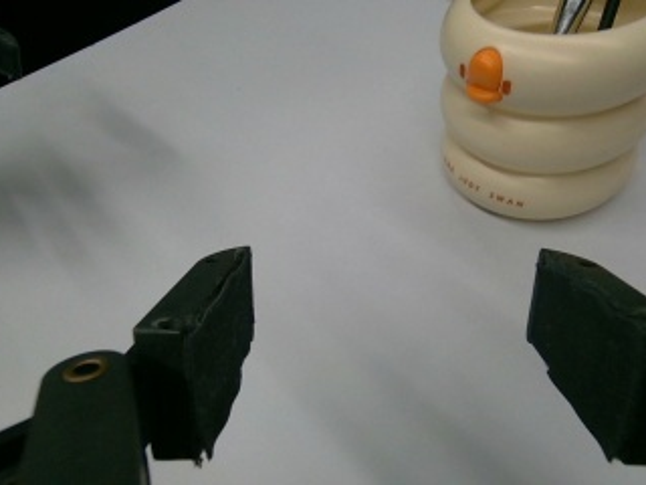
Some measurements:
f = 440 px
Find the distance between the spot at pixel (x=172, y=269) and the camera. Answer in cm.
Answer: 26.5cm.
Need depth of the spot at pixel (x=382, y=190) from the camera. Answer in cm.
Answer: 26.8cm.
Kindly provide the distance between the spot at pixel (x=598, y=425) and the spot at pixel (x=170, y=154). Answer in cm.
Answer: 33.1cm.
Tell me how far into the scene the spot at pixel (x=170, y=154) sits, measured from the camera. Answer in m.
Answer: 0.343m.
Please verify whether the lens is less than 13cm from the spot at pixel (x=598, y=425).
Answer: Yes.
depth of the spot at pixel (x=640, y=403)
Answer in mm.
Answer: 65mm.
